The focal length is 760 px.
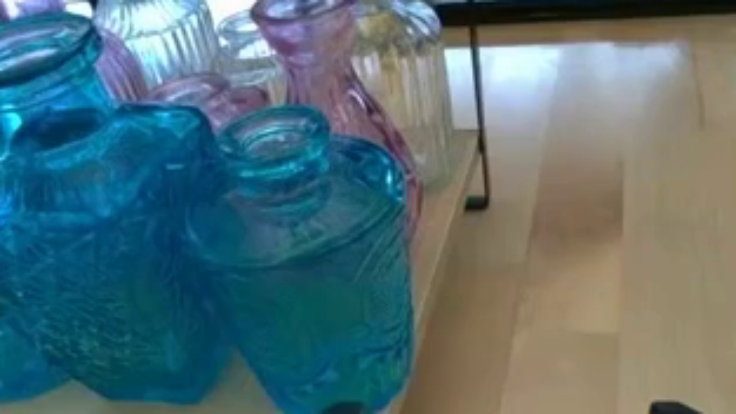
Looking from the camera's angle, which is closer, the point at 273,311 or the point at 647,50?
the point at 273,311

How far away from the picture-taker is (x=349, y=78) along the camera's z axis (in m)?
0.28

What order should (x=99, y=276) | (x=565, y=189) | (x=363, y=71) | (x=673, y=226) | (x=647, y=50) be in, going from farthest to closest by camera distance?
(x=647, y=50) > (x=565, y=189) > (x=673, y=226) > (x=363, y=71) > (x=99, y=276)

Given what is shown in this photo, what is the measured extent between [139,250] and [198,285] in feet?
0.10

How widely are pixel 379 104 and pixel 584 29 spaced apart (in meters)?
0.36

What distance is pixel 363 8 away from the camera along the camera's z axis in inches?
12.39

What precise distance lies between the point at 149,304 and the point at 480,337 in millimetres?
152

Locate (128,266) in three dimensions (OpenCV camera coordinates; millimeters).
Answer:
(-71, 19, 235)

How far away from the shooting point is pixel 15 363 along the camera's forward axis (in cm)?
28.1

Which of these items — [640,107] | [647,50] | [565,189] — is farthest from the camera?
[647,50]

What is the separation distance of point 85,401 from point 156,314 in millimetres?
66

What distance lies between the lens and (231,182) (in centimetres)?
21.9

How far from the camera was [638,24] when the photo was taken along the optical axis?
58.6 centimetres

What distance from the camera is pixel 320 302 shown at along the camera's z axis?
0.736ft

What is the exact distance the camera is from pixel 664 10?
0.59 meters

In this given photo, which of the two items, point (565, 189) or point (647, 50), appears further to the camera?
point (647, 50)

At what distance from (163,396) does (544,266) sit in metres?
0.19

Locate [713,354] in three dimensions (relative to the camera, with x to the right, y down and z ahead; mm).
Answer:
(145, 61, 303)

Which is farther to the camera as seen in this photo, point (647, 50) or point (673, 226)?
point (647, 50)

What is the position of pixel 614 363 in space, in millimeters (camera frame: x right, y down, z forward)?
(104, 66, 308)

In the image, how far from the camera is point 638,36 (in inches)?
22.33

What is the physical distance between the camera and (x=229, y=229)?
22.2cm

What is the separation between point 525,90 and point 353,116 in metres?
0.27
